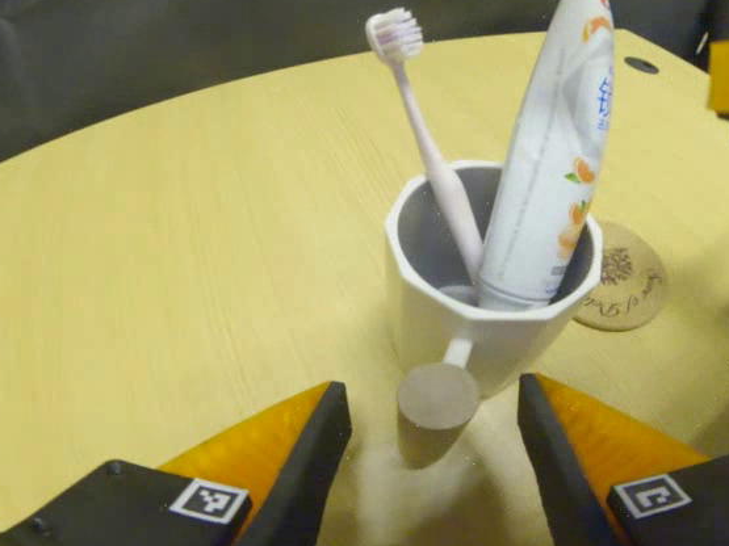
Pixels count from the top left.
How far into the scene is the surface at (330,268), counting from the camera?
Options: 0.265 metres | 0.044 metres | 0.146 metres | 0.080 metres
0.265 metres
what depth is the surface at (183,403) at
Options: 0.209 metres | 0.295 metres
0.209 metres
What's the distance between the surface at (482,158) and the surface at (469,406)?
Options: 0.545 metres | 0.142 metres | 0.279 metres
0.279 metres
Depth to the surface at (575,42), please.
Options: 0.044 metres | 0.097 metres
0.097 metres
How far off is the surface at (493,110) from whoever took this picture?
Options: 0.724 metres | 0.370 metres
0.370 metres
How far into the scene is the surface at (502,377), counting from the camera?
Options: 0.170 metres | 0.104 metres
0.170 metres
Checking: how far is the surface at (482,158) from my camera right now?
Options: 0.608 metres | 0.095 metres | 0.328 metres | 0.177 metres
0.328 metres
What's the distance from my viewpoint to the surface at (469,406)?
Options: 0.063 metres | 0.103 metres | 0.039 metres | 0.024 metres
0.103 metres
